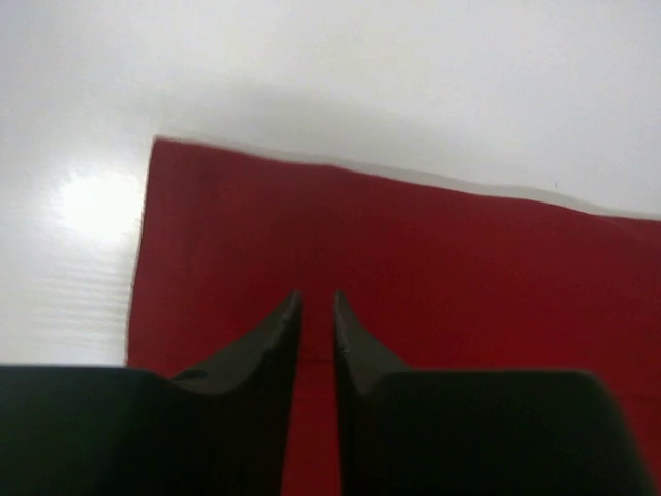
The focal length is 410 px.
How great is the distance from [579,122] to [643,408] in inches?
8.00

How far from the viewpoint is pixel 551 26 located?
9.19 inches

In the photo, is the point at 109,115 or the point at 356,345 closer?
the point at 356,345

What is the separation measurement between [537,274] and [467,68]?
0.425 feet

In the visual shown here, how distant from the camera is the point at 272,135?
20.7 cm

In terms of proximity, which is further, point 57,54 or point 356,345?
point 57,54

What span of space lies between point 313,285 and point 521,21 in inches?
7.50

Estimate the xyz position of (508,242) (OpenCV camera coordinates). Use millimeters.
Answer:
(107, -6, 242)

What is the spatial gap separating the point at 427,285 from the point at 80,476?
0.22 meters

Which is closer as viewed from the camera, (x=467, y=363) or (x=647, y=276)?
(x=467, y=363)

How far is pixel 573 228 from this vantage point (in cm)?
25.4

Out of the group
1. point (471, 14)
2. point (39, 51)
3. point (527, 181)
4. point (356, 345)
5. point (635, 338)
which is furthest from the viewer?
point (635, 338)

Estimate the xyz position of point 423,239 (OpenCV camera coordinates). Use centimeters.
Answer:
(5.3, -0.7, 23.1)

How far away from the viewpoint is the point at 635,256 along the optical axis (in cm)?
26.7

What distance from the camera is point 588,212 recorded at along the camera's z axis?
26.1cm

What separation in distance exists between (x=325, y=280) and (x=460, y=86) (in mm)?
132

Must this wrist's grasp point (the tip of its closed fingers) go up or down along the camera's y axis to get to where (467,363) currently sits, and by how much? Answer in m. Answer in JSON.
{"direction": "down", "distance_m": 0.050}

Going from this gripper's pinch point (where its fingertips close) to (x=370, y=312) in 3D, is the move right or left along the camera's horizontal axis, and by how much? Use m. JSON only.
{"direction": "right", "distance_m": 0.028}

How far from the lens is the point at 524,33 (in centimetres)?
23.0

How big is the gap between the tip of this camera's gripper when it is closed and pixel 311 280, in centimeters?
6.9

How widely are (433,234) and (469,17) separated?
121 mm

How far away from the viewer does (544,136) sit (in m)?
0.24

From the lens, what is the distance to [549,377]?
35 mm

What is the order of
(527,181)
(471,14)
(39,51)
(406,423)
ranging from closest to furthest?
(406,423) < (39,51) < (471,14) < (527,181)

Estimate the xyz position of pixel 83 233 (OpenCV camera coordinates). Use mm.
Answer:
(-119, -9, 194)

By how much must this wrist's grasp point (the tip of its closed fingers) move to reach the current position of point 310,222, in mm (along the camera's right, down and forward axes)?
(-5, -32, 66)

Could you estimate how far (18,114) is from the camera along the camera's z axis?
0.18m
